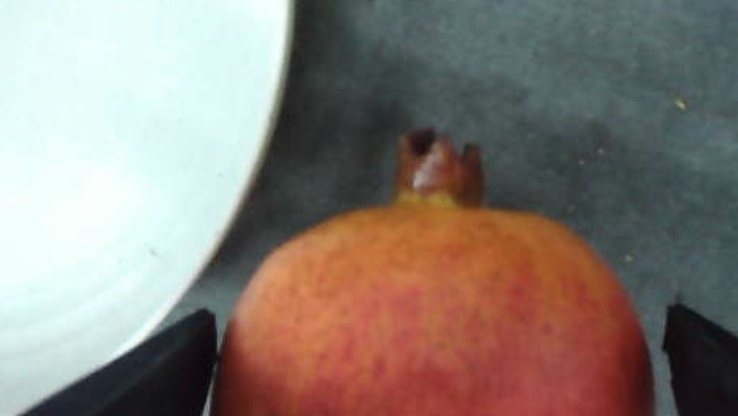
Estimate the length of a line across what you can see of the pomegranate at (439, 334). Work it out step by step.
Physical span: about 6.4 cm
Edge pixels: (225, 334), (641, 334)
Span in the image = 641 - 225 = 416 px
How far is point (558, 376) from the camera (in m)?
0.095
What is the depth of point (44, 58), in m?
0.173
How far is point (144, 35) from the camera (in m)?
0.169
